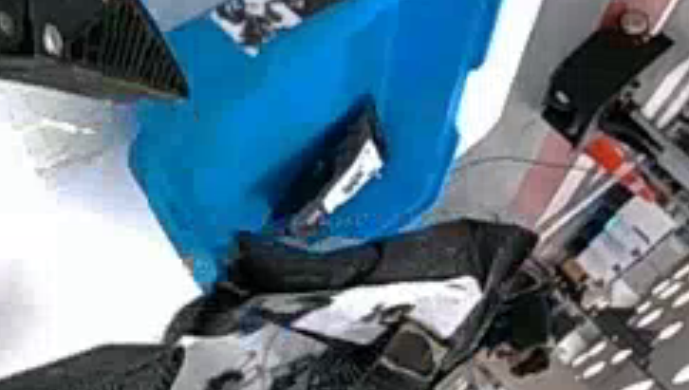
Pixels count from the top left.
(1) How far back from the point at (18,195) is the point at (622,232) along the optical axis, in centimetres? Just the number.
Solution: 798.7
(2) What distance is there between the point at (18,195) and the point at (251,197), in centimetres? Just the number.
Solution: 19.0
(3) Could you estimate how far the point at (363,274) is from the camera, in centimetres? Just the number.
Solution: 25.5
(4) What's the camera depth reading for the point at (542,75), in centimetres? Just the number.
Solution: 311.8
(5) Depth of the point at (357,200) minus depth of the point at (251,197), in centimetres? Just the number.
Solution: 8.0
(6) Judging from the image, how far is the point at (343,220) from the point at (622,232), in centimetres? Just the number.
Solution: 869.1
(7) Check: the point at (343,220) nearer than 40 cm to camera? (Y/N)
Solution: N.
